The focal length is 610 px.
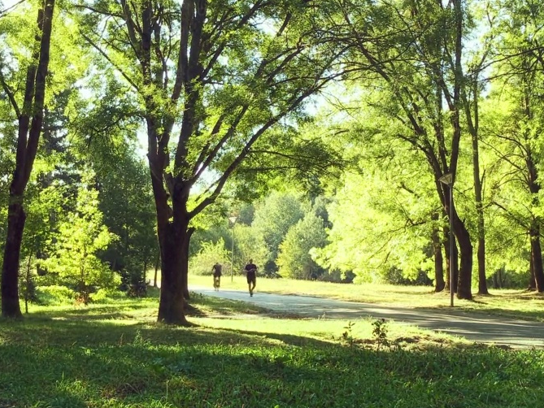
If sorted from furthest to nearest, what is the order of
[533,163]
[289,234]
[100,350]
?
[289,234] > [533,163] > [100,350]

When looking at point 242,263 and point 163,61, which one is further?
point 242,263

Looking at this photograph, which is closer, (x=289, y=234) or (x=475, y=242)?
(x=475, y=242)

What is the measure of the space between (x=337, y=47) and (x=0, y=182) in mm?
9301

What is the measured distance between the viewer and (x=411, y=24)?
14.3m

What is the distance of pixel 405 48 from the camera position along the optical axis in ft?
42.4

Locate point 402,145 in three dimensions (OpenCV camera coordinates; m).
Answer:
(5.81, -2.63, 27.65)

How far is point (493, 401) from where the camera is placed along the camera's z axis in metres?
6.80

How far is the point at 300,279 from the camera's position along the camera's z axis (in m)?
70.5

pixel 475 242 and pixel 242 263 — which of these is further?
pixel 242 263

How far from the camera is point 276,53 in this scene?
45.2 feet

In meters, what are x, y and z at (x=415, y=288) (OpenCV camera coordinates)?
(9.15, 5.36, 39.70)

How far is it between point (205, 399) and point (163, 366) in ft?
4.95

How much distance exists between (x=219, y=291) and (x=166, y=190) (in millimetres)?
23420

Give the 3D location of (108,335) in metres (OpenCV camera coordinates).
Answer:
(-3.22, 2.58, 11.96)

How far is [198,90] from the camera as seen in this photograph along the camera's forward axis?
13.3 meters

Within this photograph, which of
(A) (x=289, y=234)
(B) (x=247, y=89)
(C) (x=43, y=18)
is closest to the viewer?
(B) (x=247, y=89)

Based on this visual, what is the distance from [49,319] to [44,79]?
6202mm

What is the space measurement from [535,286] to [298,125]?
21.2 metres

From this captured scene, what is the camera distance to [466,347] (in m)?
10.9

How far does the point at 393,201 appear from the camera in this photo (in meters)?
30.8

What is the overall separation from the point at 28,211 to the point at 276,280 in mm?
36894

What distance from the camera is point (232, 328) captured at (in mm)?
14059
